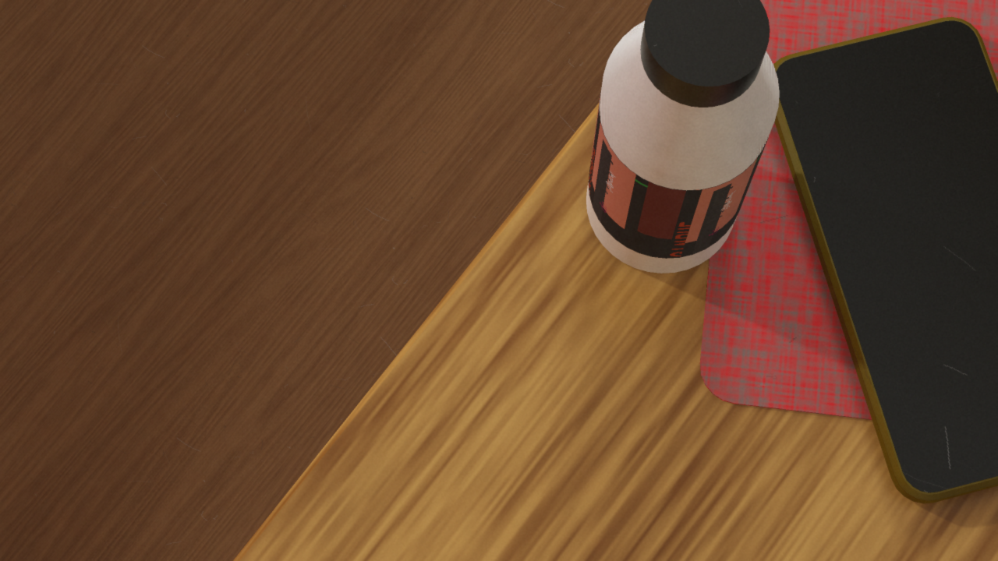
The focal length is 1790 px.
Tell which is farther away: the bottle at (681, 131) or the point at (943, 196).
Answer:
The point at (943, 196).
What is the distance between the camera and the phone at (907, 236), in mm?
Answer:
That's 533 millimeters.
How far away does the point at (620, 21) sit from the point where this was shot, in mm?
Answer:
Looks like 1293 millimeters.
From where the camera stands, is the point at (557, 444) or the point at (426, 47) closer?
Answer:
The point at (557, 444) is closer to the camera.
how far is it the bottle at (681, 131) to the phone at (907, 236)
(in mm)
Answer:
About 119 millimeters.
Straight-line distance, the point at (541, 160) to the point at (943, 196), in mm?
Answer:
About 734 millimeters apart.
